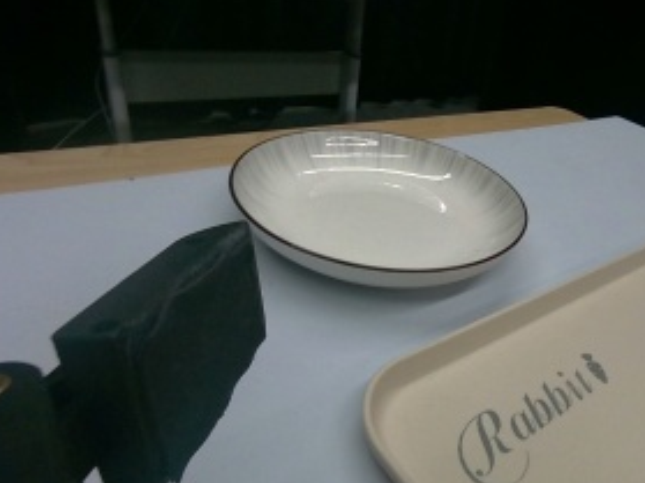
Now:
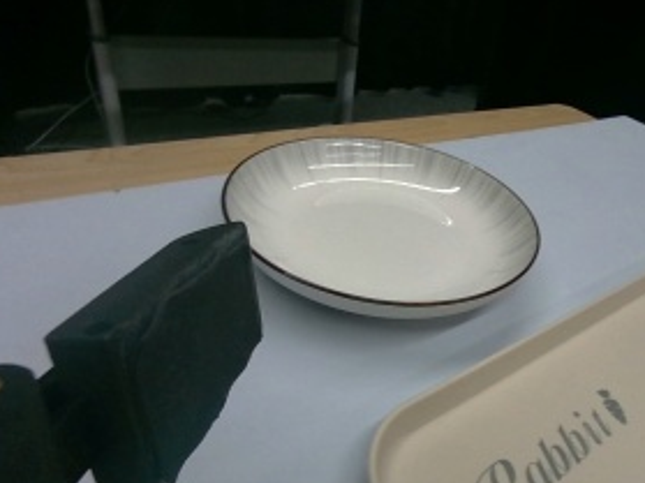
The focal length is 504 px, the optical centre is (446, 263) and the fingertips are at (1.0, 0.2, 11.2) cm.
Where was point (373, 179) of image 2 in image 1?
[371, 168]
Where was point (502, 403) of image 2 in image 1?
[490, 362]
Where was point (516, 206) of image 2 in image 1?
[506, 191]
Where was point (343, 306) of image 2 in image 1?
[342, 275]
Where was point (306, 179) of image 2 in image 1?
[308, 167]
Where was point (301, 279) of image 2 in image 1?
[304, 249]
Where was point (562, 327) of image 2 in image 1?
[548, 298]
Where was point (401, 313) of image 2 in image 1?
[396, 279]
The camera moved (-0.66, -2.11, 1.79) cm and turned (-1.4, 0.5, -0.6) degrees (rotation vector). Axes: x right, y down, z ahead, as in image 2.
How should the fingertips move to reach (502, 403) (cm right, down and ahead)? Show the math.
In image 1: (490, 362)
Lens distortion: small
With the camera's turn undone = (490, 362) rotated by (1.4, -0.5, 0.6) degrees = (484, 350)
Parallax in y = 350 − 403 = -53 px
Pixels from centre = 350 − 263 = 87 px
Depth = (focal length × move down − pixels from centre × move ahead) / parallax = (504 × (-2.11) − 87 × 1.79) / (-53) = (-1063.44 − 155.73) / (-53) = -1219.17 / (-53) = 23.0 cm
Right of the camera = (x − centre x) × depth / focal length = (502 − 446) × 23.0 / 504 = 2.6 cm
Down from the camera = (y − centre y) × depth / focal length = (403 − 263) × 23.0 / 504 = 6.4 cm
From the fingertips = (right, down, depth) − fingertips = (2.6, 6.4, 23.0) − (1.0, 0.2, 11.2) = (1.6, 6.2, 11.8) cm
Would the fingertips close on that exact spot? no
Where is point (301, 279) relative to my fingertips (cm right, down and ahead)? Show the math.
In image 1: (304, 249)
Lens distortion: small
With the camera's turn undone = (304, 249) rotated by (1.4, -0.5, 0.6) degrees = (299, 235)
Parallax in y = 235 − 279 = -44 px
Pixels from centre = 235 − 263 = -28 px
Depth = (focal length × move down − pixels from centre × move ahead) / parallax = (504 × (-2.11) − (-28) × 1.79) / (-44) = (-1063.44 − (-50.12)) / (-44) = -1013.32 / (-44) = 23.0 cm
Right of the camera = (x − centre x) × depth / focal length = (301 − 446) × 23.0 / 504 = -6.6 cm
Down from the camera = (y − centre y) × depth / focal length = (279 − 263) × 23.0 / 504 = 0.7 cm
From the fingertips = (right, down, depth) − fingertips = (-6.6, 0.7, 23.0) − (1.0, 0.2, 11.2) = (-7.6, 0.5, 11.8) cm
Would the fingertips close on that exact spot? no
